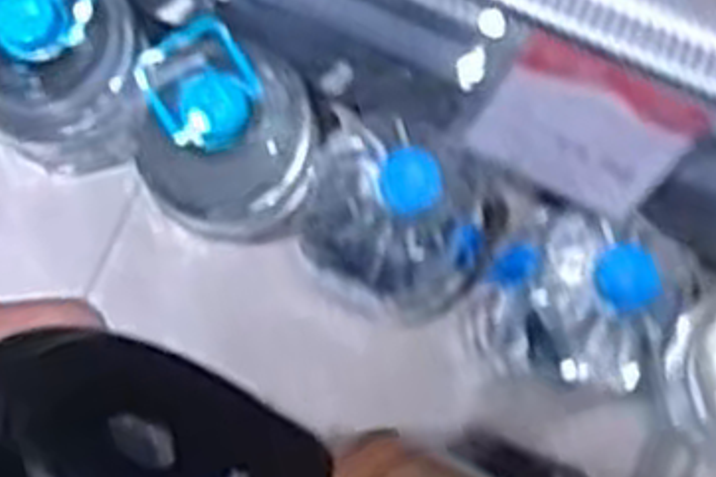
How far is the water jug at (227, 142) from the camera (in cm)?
143.0
